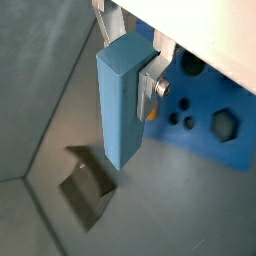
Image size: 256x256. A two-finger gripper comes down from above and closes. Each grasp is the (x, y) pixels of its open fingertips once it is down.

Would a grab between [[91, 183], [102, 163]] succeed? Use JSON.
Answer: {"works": true}

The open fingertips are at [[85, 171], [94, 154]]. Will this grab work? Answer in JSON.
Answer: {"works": true}

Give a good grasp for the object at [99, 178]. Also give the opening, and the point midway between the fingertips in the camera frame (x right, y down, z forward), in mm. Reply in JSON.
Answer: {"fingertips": [[87, 177], [100, 156]], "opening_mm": 54, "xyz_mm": [-75, 71, 374]}

